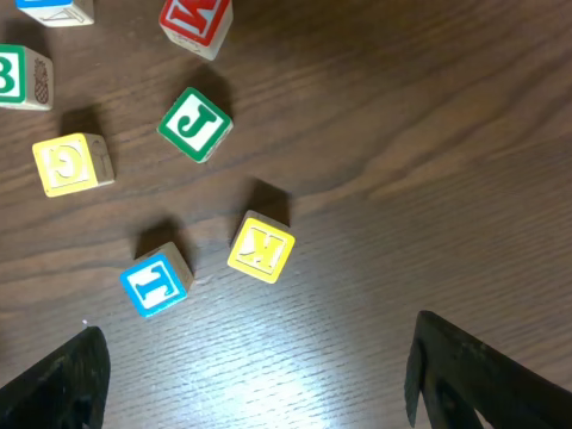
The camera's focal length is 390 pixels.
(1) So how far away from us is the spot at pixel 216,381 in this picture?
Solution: Depth: 25.9 cm.
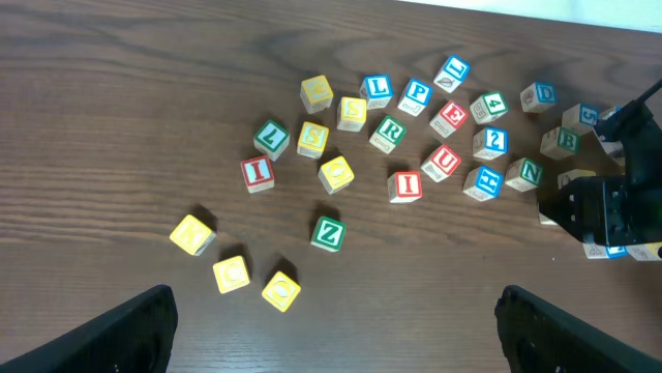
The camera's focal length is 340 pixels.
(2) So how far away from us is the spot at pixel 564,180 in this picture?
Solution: Depth: 44.7 cm.
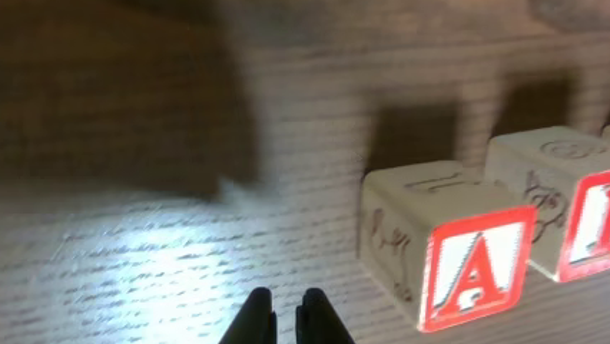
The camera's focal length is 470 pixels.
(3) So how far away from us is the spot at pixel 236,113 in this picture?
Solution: Depth: 10.5 cm.
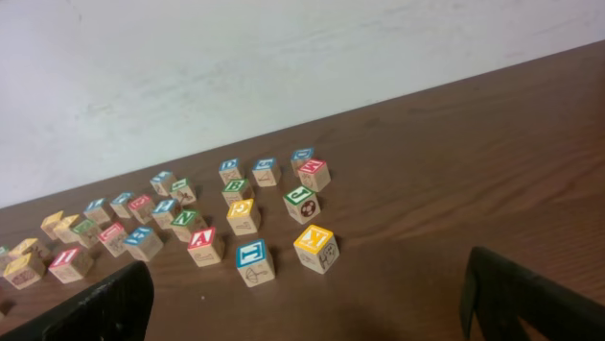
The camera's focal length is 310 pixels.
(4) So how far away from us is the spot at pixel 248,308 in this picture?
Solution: Depth: 29.4 cm.
